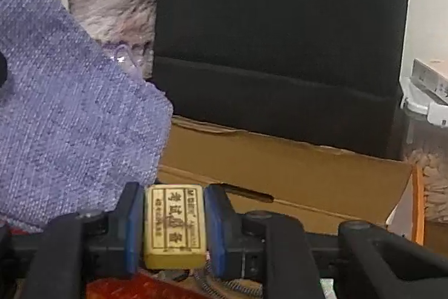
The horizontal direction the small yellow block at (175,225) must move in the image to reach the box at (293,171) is right.
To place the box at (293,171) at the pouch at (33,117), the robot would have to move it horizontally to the left in the image.
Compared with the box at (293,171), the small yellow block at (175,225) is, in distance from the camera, closer.
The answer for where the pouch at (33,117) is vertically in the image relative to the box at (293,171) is up.
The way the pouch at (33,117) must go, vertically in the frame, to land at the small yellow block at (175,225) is down.
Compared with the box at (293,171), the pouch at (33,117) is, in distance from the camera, closer.
